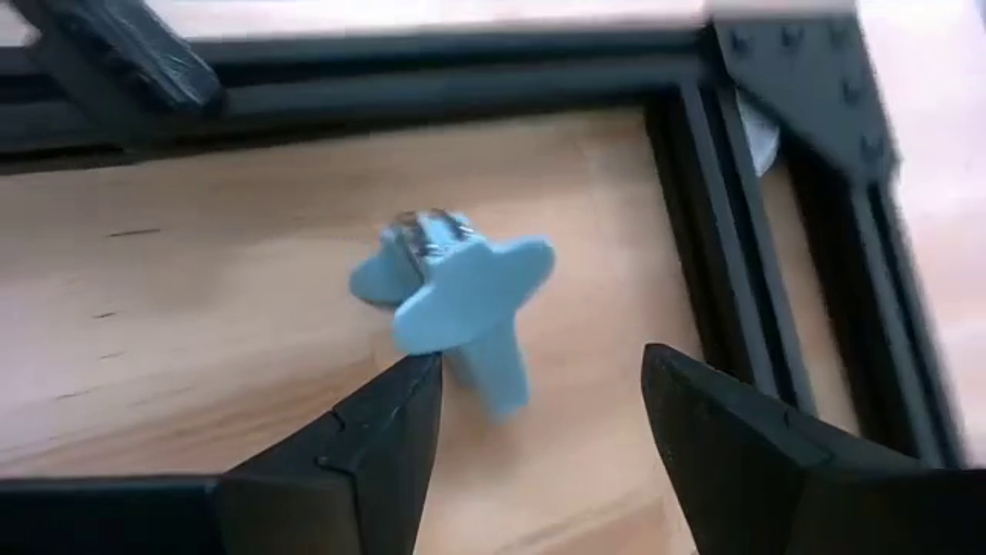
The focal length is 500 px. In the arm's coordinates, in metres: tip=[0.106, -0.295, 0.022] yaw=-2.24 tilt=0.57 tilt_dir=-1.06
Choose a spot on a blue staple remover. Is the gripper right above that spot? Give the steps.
Blue staple remover: pixel (455, 293)
Going straight down, the gripper lands at: (528, 362)
Error right in the picture ≈ -0.020 m
Error up in the picture ≈ 0.014 m
Picture right, in the arm's axes = (cos(yaw), sin(yaw)) = (cos(-2.24), sin(-2.24)) = (-0.620, -0.784)
Picture up, in the arm's axes = (-sin(yaw), cos(yaw)) = (0.784, -0.620)
Move = error right × picture right + error up × picture up = -0.020 × (-0.620, -0.784) + 0.014 × (0.784, -0.620) = (0.023, 0.007) m
Goal = tip + move = (0.106, -0.295) + (0.023, 0.007) = (0.129, -0.288) m
Length of the move = √(0.023² + 0.007²) = 0.024 m
Lined up (within 0.02 m)? 0.024 ≥ 0.02, so no
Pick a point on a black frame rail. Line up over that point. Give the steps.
Black frame rail: pixel (771, 278)
Going straight down, the gripper lands at: (528, 362)
Error right in the picture ≈ 0.074 m
Error up in the picture ≈ 0.024 m
Picture right, in the arm's axes = (cos(yaw), sin(yaw)) = (cos(-2.24), sin(-2.24)) = (-0.620, -0.784)
Picture up, in the arm's axes = (-sin(yaw), cos(yaw)) = (0.784, -0.620)
Move = error right × picture right + error up × picture up = 0.074 × (-0.620, -0.784) + 0.024 × (0.784, -0.620) = (-0.027, -0.073) m
Goal = tip + move = (0.106, -0.295) + (-0.027, -0.073) = (0.079, -0.368) m
Length of the move = √((-0.027)² + (-0.073)²) = 0.078 m
Lined up already (within 0.02 m)? 0.078 ≥ 0.02, so no
